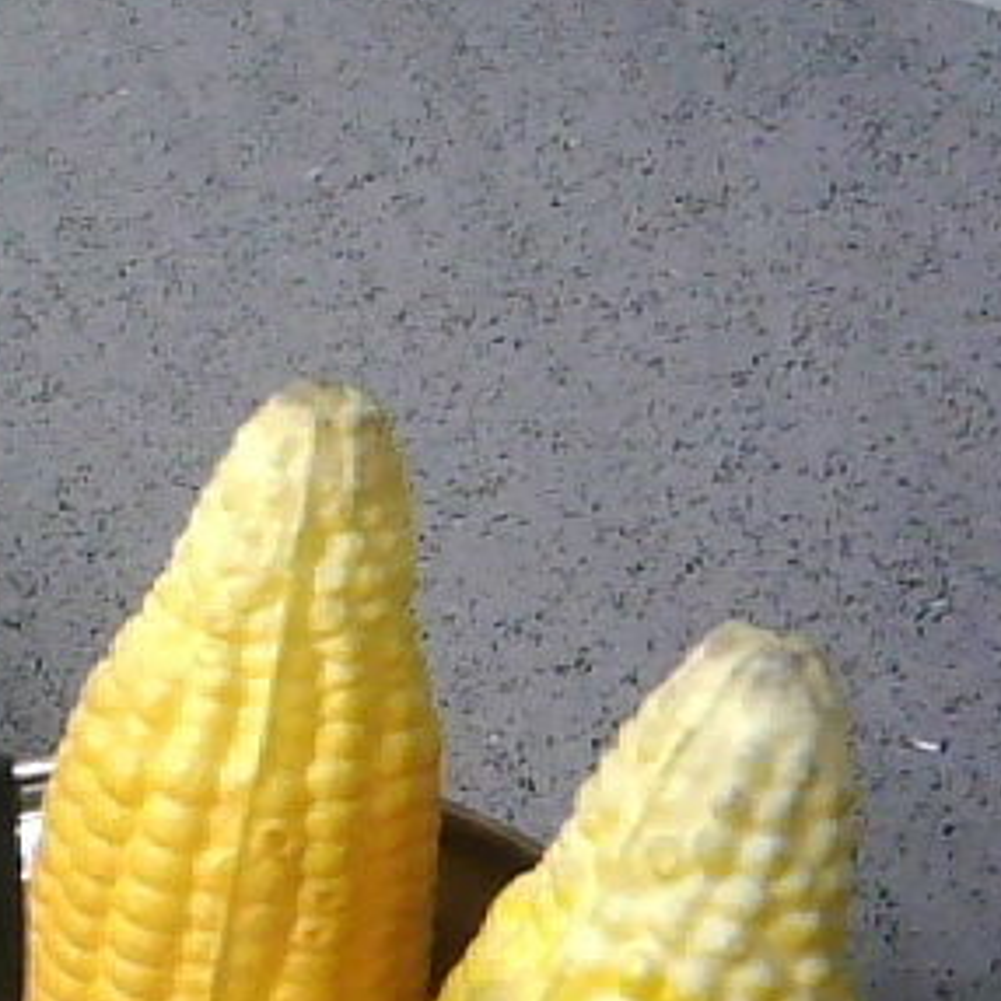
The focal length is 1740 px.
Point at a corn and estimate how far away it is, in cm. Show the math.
Location: (239, 827)
Endpoints: (45, 844), (427, 932)
Size in pixels = sqrt((427 - 45)^2 + (932 - 844)^2) = 392 px
Physical size: about 3.6 cm
Depth = focal length * physical size / size in pixels = 1740 * 3.6 / 392 = 16.0 cm
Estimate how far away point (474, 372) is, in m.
0.417
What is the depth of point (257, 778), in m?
0.151
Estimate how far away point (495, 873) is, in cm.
19.7
